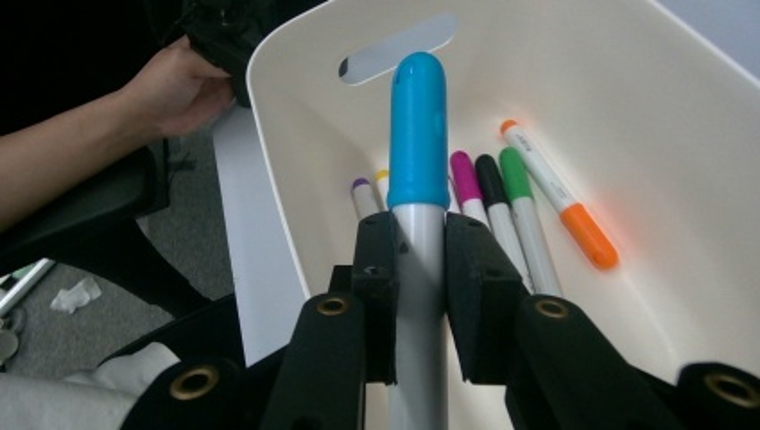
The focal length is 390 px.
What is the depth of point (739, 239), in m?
0.176
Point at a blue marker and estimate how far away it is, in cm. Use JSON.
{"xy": [418, 189], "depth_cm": 9.9}
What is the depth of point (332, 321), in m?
0.065
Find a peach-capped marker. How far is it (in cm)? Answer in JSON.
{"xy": [587, 233], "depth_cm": 25.1}
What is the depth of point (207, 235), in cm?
117.3
